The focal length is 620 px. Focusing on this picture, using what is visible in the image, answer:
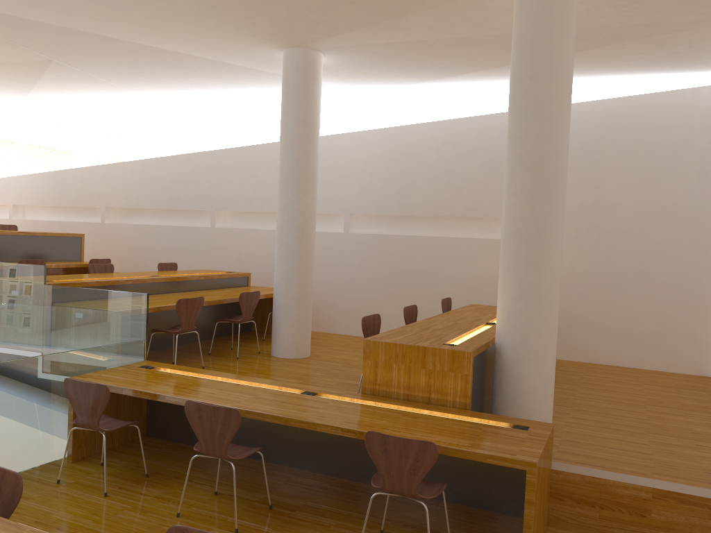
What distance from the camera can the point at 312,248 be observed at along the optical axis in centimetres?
662

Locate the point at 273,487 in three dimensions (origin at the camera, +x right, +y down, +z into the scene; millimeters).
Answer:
(-540, 1463, 4075)

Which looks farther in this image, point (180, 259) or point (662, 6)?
point (180, 259)

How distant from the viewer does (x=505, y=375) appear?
4304mm

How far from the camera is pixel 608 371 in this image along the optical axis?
6631mm

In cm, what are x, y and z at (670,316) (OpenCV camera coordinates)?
(345, 54, 675)

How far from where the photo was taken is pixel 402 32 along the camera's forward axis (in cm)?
569

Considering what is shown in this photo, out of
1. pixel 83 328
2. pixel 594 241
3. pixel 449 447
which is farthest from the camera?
pixel 594 241

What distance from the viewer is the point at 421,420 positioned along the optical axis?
3661mm

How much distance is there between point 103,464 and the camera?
4305 mm

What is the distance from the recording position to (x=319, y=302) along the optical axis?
8493 millimetres

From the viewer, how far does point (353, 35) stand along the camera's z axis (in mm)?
5857

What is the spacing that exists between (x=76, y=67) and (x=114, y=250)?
3070 millimetres

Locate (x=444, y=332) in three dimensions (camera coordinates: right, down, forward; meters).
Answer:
(0.68, 0.51, 4.72)

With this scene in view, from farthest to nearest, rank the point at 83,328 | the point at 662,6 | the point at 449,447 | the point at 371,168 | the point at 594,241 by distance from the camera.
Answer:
the point at 371,168, the point at 594,241, the point at 83,328, the point at 662,6, the point at 449,447

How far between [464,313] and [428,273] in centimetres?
177

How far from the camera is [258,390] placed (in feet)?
13.8

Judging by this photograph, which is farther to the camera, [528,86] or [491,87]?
[491,87]

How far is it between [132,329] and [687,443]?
424 centimetres

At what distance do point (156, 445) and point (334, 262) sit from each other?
13.4 feet

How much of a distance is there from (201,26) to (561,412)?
16.0 ft

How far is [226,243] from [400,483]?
654 cm

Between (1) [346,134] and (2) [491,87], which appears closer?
(2) [491,87]
